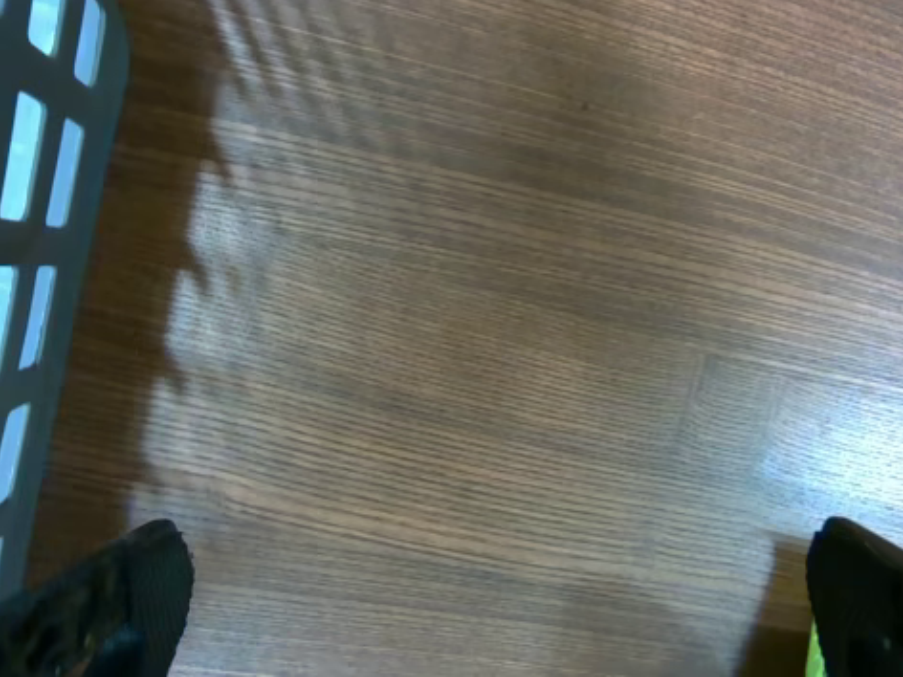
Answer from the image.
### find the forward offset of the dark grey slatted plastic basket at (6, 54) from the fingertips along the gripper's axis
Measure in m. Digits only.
0.075

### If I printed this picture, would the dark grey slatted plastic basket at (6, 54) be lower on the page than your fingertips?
no

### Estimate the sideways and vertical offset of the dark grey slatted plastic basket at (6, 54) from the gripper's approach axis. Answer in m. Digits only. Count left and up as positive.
[+0.107, +0.068]

